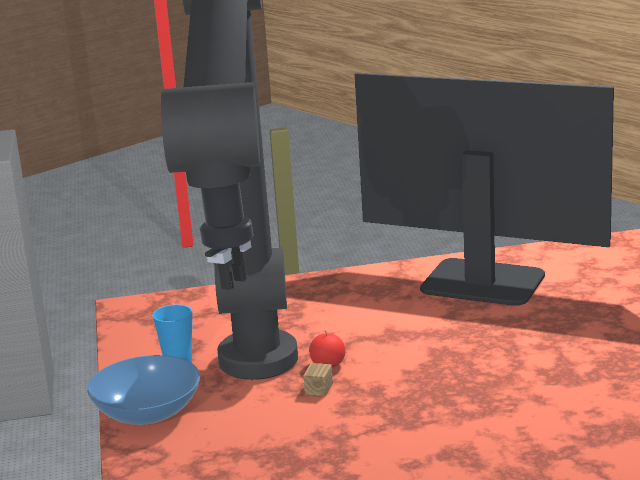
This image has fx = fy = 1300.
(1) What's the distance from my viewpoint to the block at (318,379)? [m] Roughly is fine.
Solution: ~2.2m
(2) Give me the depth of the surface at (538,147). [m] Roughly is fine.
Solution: ~2.4m
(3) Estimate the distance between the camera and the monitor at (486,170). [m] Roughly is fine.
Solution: ~2.5m
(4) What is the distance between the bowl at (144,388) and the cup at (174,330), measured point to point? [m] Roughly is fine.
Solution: ~0.1m
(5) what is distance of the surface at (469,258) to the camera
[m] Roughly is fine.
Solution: ~2.6m
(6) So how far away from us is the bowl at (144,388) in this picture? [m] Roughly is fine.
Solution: ~2.3m
